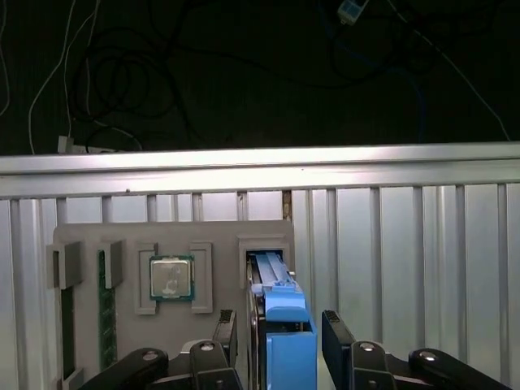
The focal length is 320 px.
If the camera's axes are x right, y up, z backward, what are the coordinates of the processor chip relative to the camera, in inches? (-2.8, -2.6, -10.3)
